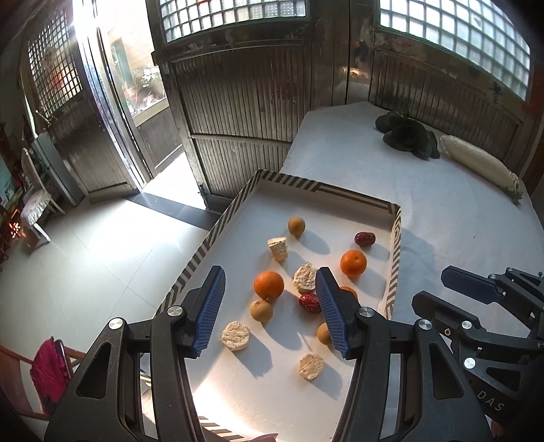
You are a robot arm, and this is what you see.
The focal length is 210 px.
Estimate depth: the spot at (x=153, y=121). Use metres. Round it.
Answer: 1.52 metres.
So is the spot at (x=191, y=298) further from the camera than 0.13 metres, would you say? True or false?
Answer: false
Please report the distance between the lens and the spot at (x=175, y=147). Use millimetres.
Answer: The depth is 1891 millimetres.
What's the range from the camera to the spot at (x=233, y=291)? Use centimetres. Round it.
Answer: Its depth is about 23 centimetres.
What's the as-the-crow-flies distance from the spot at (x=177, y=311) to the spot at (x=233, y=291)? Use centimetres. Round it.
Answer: The distance is about 17 centimetres.
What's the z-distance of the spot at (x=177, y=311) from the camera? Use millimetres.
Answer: 75 millimetres, roughly.
